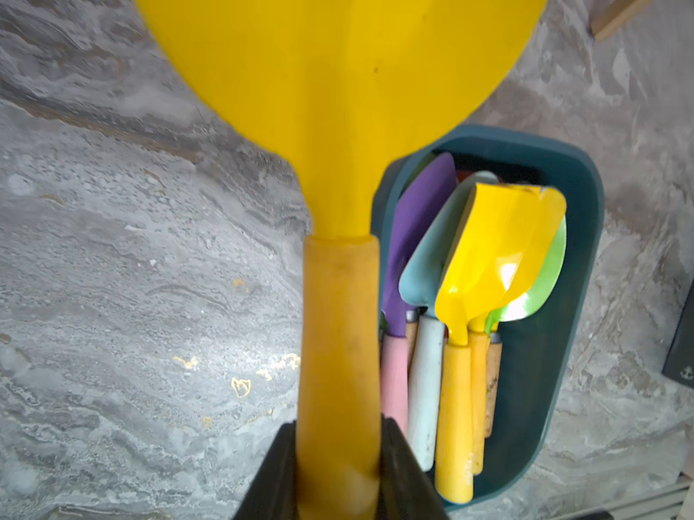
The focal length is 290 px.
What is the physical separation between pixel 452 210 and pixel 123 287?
0.204 meters

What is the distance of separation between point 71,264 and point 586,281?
325mm

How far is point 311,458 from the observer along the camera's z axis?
6.6 centimetres

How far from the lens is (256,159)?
0.181m

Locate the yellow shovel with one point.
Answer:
(332, 91)

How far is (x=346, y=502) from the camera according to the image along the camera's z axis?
6.6 cm

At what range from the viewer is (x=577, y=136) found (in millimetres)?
264

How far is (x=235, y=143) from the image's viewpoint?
0.175m

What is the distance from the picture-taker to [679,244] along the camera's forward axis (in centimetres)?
34.9

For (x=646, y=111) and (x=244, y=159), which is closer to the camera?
(x=244, y=159)

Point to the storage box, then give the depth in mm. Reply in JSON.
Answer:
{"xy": [582, 271], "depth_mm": 205}

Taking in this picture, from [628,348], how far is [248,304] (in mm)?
446

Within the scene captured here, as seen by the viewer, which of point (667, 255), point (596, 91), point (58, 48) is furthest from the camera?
point (667, 255)

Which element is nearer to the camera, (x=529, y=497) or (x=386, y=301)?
(x=386, y=301)

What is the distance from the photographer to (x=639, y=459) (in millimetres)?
434

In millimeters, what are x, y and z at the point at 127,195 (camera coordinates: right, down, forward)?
(-125, -34, 161)

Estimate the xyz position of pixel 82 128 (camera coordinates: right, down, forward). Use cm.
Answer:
(-13.9, -6.5, 14.9)

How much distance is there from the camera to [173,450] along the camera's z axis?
20.0 cm

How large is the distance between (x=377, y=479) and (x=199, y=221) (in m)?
0.162
